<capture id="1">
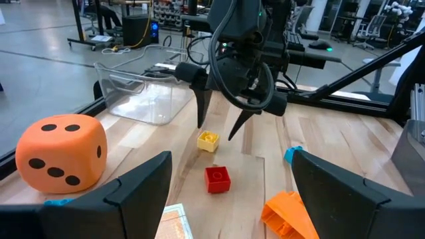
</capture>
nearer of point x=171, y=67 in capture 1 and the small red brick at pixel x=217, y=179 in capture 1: small red brick at pixel x=217, y=179 in capture 1
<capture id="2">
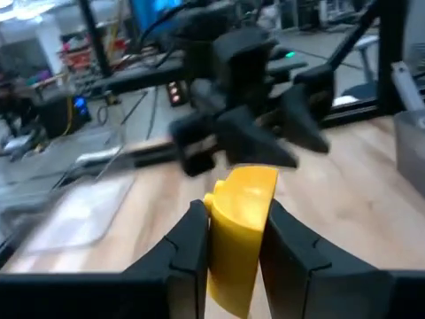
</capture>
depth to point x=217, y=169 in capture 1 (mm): 319
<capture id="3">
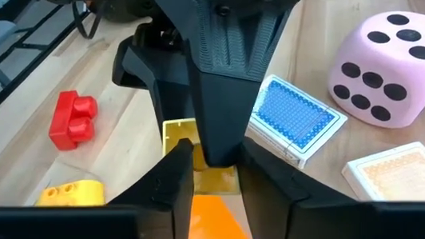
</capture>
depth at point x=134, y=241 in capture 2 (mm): 414
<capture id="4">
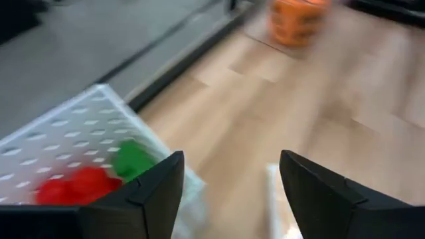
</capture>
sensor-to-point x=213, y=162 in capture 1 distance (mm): 364
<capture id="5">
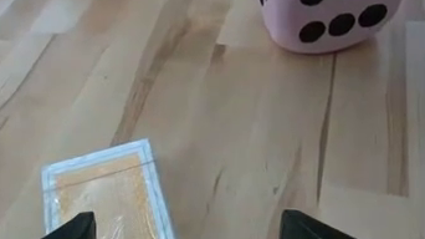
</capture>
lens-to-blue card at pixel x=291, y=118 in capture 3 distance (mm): 258
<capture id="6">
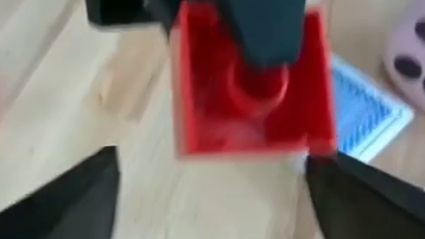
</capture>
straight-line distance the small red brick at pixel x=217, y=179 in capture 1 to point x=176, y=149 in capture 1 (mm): 115
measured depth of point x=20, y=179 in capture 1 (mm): 294
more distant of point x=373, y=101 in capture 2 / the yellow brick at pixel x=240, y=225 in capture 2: point x=373, y=101 in capture 2
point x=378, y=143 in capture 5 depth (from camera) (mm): 249
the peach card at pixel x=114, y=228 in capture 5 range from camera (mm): 196
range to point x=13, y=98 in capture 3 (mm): 342
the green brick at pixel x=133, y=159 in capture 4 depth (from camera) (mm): 253
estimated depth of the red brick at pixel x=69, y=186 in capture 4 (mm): 212
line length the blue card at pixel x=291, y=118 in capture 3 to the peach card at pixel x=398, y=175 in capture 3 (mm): 93
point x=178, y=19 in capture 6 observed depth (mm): 82
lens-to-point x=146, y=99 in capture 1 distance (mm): 425
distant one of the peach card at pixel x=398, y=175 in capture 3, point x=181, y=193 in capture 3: peach card at pixel x=398, y=175 in capture 3
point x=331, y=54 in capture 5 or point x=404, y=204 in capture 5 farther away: point x=331, y=54 in capture 5
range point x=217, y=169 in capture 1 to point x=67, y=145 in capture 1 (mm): 195
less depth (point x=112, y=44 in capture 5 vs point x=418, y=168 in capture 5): point x=418, y=168 in capture 5
